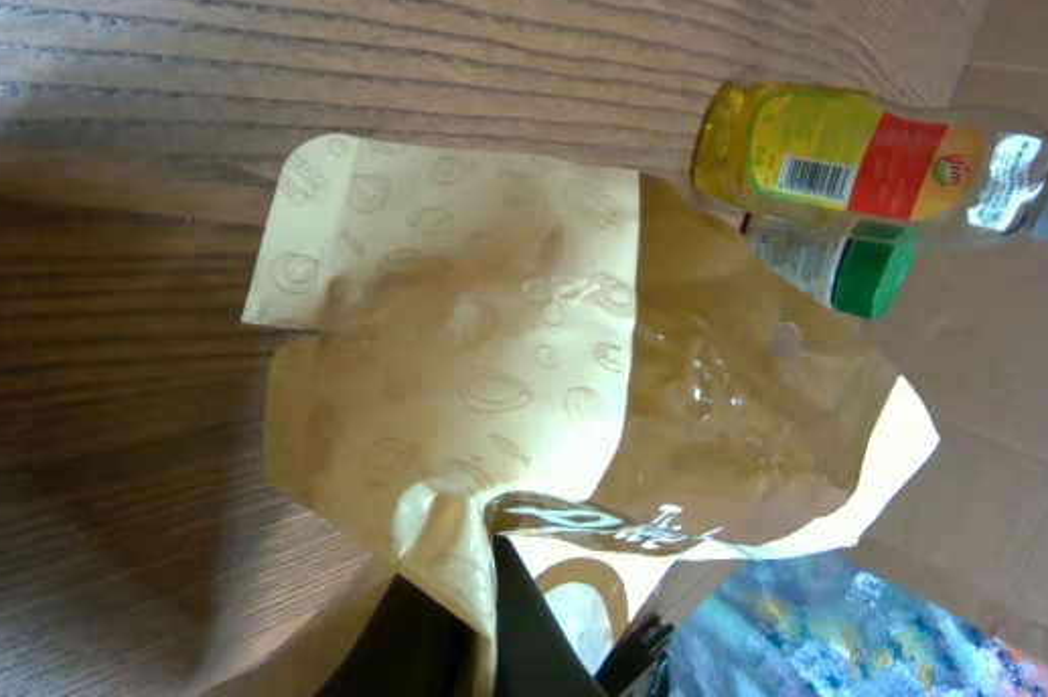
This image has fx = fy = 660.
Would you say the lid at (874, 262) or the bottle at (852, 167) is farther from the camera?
The lid
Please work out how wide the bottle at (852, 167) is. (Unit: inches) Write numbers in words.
Two inches
